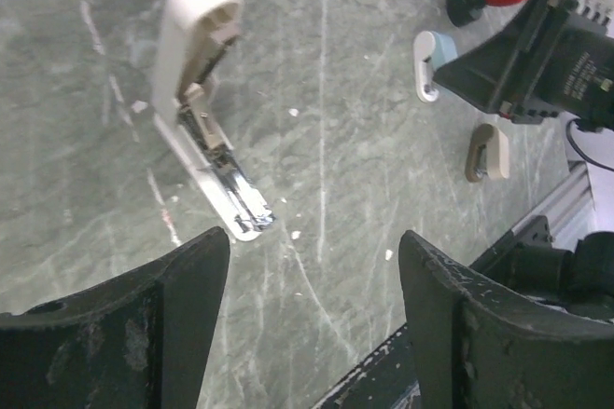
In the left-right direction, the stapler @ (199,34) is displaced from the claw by 1.8 inches to the left.
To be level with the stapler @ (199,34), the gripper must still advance 2.7 inches.
